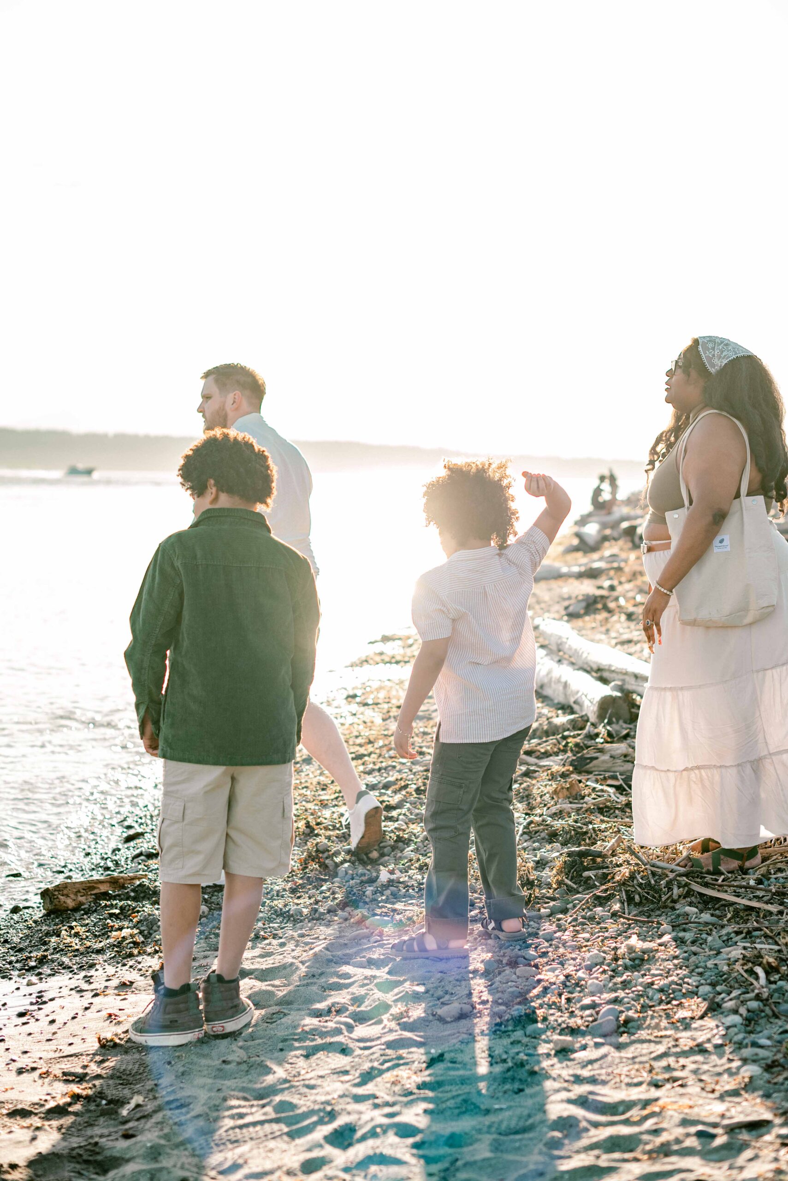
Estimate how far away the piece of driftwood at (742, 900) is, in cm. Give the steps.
Endpoints: (689, 886), (783, 911)
Physical span: about 37.7 cm
Span in the image = sqrt((783 - 689)^2 + (911 - 886)^2) = 97 px
Focal length: about 930 px
Distance from the camera = focal length * physical span / span in the image = 930 * 37.7 / 97 = 361.5 cm
